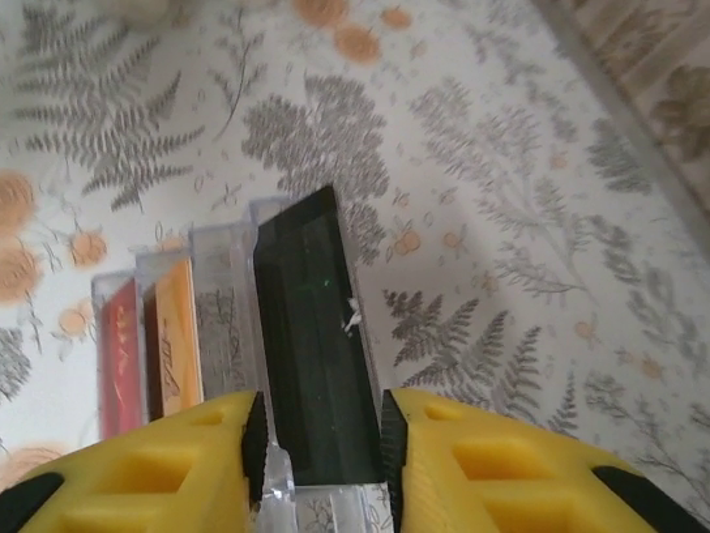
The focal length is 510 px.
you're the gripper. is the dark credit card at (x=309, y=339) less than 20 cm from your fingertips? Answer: yes
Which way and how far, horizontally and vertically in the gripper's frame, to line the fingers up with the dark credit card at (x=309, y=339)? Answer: left by 0.4 cm and down by 3.2 cm
